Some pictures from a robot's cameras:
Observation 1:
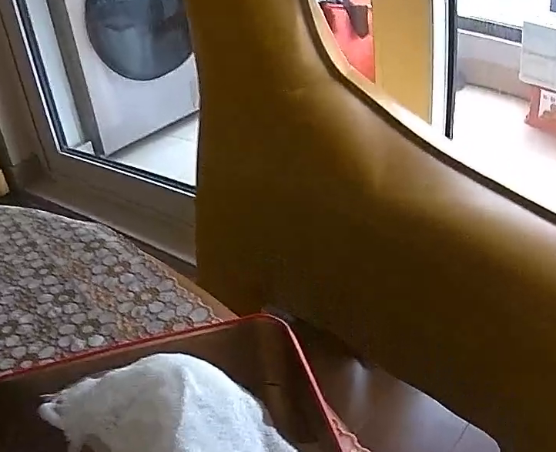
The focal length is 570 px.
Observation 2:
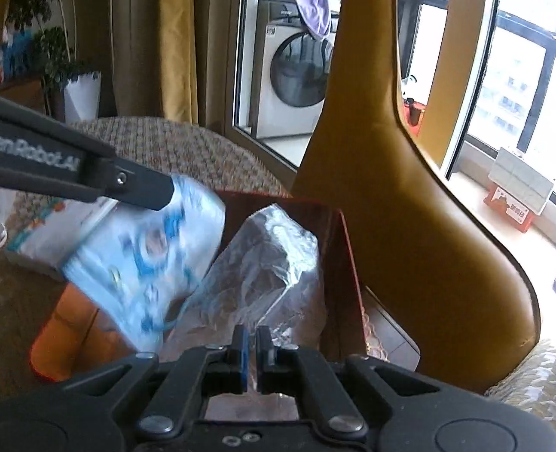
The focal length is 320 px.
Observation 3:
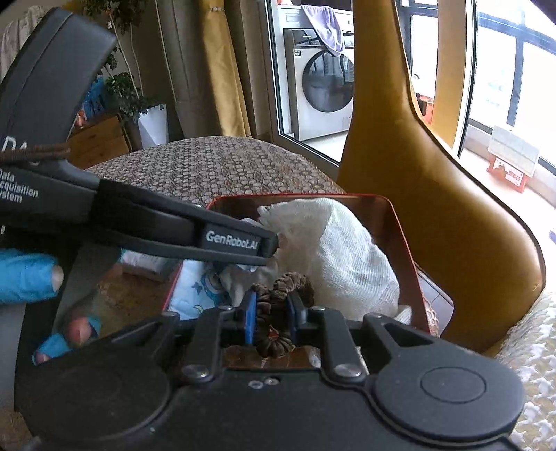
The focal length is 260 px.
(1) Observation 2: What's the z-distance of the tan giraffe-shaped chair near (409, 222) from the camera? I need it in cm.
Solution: 52.4 centimeters.
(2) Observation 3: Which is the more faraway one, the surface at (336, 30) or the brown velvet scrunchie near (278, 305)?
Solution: The surface at (336, 30).
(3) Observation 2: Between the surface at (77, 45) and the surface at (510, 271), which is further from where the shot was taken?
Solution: The surface at (77, 45).
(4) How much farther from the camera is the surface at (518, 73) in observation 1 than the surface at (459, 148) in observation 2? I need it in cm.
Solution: 107.7 centimeters.
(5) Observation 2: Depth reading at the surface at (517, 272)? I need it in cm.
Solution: 42.0 centimeters.
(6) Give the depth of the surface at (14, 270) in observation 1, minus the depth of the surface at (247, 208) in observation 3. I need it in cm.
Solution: 17.4 centimeters.
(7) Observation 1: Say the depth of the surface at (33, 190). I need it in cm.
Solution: 154.1 centimeters.
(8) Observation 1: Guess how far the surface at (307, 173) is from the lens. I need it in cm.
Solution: 60.6 centimeters.
